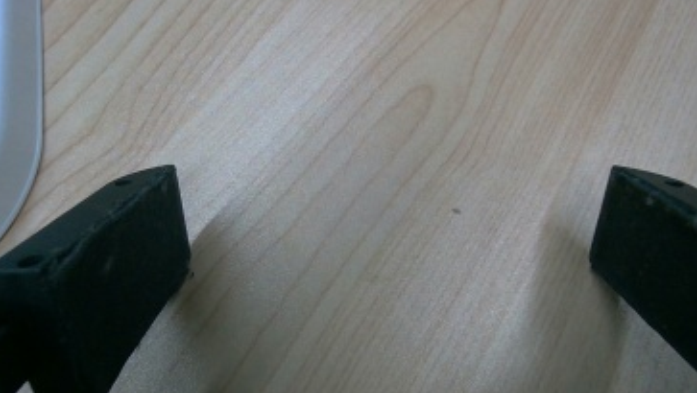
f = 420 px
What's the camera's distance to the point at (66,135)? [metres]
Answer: 0.109
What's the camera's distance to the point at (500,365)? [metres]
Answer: 0.086
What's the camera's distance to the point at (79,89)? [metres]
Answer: 0.114
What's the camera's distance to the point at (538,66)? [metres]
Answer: 0.115
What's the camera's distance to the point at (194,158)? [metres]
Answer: 0.106
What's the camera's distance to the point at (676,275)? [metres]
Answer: 0.066
